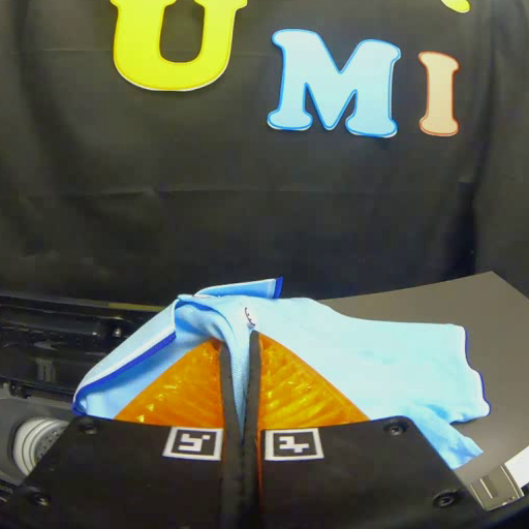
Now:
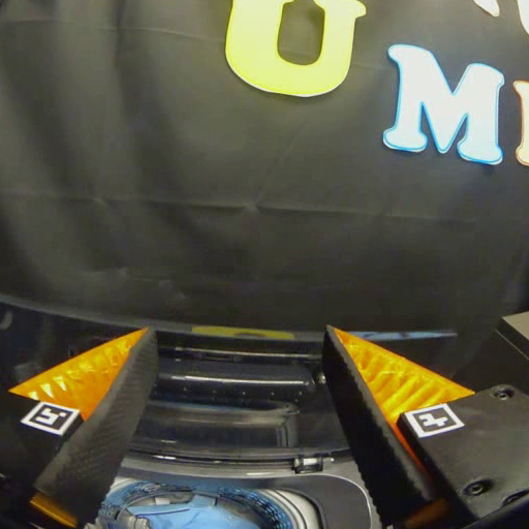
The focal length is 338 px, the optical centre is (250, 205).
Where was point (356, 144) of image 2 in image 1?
[243, 128]
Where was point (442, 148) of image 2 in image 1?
[329, 125]
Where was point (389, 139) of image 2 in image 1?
[273, 121]
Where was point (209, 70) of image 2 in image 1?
[101, 78]
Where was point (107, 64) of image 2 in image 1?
[15, 86]
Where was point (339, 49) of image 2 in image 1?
[219, 42]
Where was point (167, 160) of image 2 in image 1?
[73, 160]
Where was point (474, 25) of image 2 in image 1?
[374, 1]
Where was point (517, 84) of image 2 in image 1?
[422, 55]
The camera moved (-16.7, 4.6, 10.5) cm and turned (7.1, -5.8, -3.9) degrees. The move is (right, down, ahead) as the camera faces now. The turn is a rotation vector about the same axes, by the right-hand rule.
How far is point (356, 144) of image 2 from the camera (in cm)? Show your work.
Same point in image 1: (243, 128)
Lens distortion: too large to triangulate
Estimated depth: about 71.8 cm
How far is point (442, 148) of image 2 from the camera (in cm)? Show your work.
Same point in image 1: (329, 125)
Lens distortion: too large to triangulate
Estimated depth: about 72.5 cm
